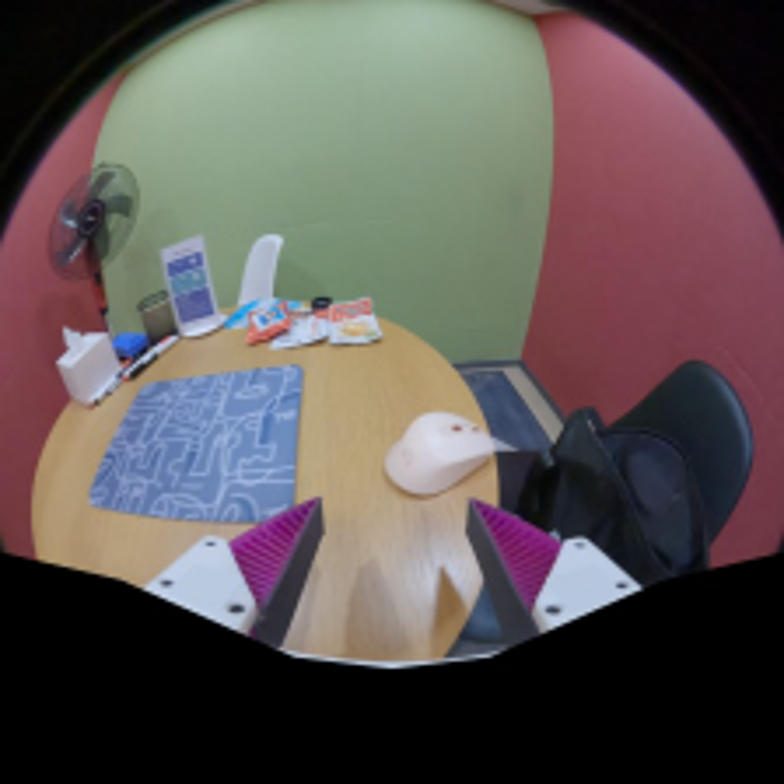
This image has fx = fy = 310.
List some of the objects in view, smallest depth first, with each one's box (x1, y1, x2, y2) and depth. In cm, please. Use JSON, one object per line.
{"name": "white cap", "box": [385, 413, 494, 497], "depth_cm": 26.6}
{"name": "blue patterned placemat", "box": [91, 364, 301, 522], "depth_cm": 30.3}
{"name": "marker pen", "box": [126, 354, 158, 382], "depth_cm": 43.0}
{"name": "white sign stand", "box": [161, 238, 224, 336], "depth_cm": 47.3}
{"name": "snack packet", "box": [245, 301, 290, 346], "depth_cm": 50.6}
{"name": "snack packet", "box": [270, 315, 329, 350], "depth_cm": 51.5}
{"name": "snack packet", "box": [329, 298, 382, 343], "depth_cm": 54.7}
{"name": "blue object", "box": [224, 301, 259, 329], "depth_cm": 57.3}
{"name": "white chair", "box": [238, 234, 284, 304], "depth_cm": 91.6}

